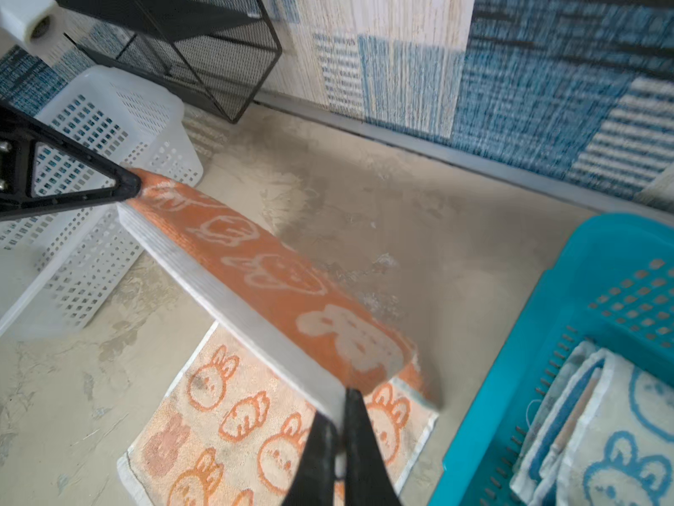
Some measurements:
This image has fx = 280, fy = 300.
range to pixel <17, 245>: 45.4 cm
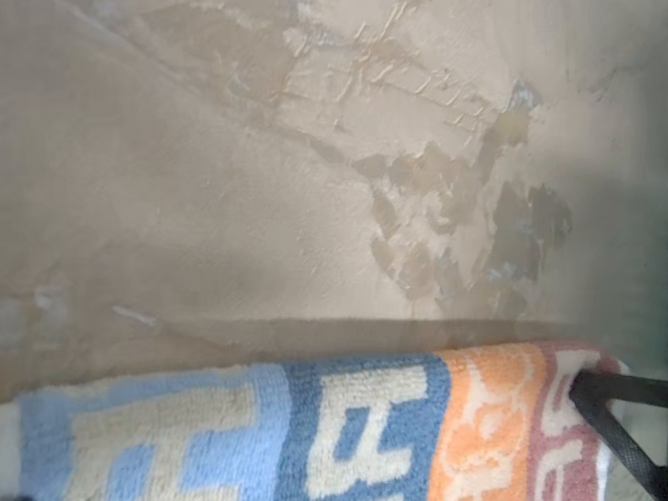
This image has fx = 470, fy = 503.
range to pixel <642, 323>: 29.3 cm
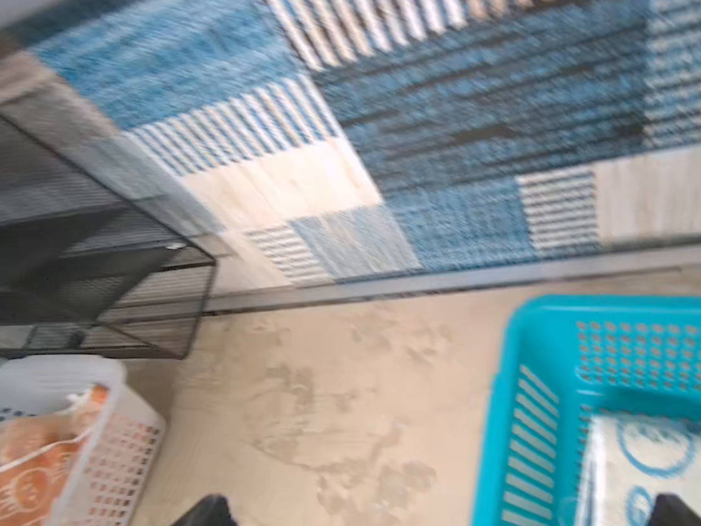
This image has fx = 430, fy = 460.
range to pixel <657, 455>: 26.1 cm
